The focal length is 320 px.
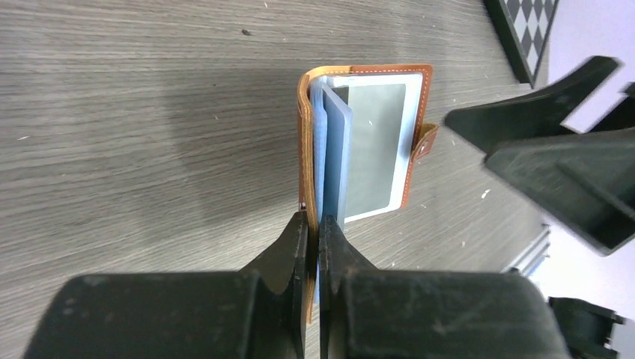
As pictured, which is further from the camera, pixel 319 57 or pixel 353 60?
pixel 353 60

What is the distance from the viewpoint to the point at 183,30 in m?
0.18

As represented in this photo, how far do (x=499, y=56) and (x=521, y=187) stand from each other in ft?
1.24

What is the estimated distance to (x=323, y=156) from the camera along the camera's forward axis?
0.12 meters

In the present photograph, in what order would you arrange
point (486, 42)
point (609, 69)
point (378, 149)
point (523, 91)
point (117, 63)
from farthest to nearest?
1. point (523, 91)
2. point (486, 42)
3. point (609, 69)
4. point (378, 149)
5. point (117, 63)

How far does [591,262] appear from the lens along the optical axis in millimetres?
661

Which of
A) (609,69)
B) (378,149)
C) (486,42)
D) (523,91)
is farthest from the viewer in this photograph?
(523,91)

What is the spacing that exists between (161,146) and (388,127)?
133mm

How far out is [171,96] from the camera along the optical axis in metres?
0.18

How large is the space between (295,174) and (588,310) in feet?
1.46

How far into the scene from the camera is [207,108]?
0.20 m

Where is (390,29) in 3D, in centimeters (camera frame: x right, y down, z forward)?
(6.9, -14.2, 30.3)

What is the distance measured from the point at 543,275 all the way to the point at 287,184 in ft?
2.39

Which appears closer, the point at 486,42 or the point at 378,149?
the point at 378,149

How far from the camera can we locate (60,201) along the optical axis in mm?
155

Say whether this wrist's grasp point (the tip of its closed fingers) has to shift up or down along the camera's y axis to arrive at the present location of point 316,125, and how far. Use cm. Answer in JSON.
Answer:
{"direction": "up", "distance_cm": 3.8}

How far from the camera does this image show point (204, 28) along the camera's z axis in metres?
0.19

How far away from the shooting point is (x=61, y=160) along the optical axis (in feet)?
0.51

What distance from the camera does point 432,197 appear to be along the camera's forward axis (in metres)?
0.38

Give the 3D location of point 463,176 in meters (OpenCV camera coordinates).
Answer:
(0.191, -0.005, 0.423)

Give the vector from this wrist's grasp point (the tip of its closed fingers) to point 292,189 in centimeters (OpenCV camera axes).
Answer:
(-1.6, -1.1, 9.6)

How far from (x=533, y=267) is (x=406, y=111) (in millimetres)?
637

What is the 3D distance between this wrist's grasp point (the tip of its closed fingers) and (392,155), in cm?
8.5

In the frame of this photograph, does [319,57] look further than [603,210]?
Yes

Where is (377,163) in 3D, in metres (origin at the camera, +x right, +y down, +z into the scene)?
(0.037, -0.011, 0.204)

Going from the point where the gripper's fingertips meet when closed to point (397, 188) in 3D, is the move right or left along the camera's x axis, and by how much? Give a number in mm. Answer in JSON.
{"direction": "right", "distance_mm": 58}

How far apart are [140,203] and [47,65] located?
7.7cm
